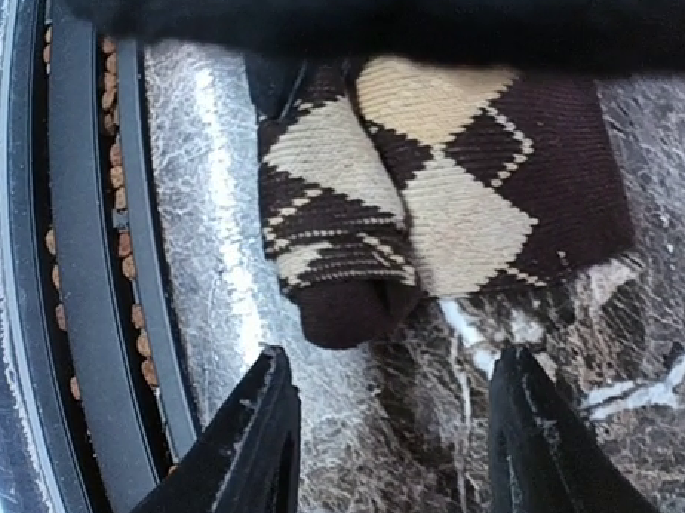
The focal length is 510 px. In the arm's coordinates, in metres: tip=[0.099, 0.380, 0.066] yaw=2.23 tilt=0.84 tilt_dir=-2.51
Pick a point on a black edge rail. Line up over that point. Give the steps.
Black edge rail: at (134, 126)
Spot straight below the gripper: (392, 355)
Gap right in the picture ~ -0.084 m
Gap up in the picture ~ 0.068 m
Picture right, in the arm's axes = (cos(yaw), sin(yaw)) = (cos(2.23), sin(2.23)) = (-0.612, 0.790)
Picture up, in the arm's axes = (-sin(yaw), cos(yaw)) = (-0.790, -0.612)
Move = gap right * picture right + gap up * picture up = -0.084 * (-0.612, 0.790) + 0.068 * (-0.790, -0.612) = (-0.002, -0.108) m
Target = tip + move = (0.099, 0.380) + (-0.002, -0.108) = (0.097, 0.272) m
Length of the move = sqrt((-0.002)**2 + (-0.108)**2) = 0.108 m
Lined up before the move (within 0.02 m)? 0.108 >= 0.02, so no
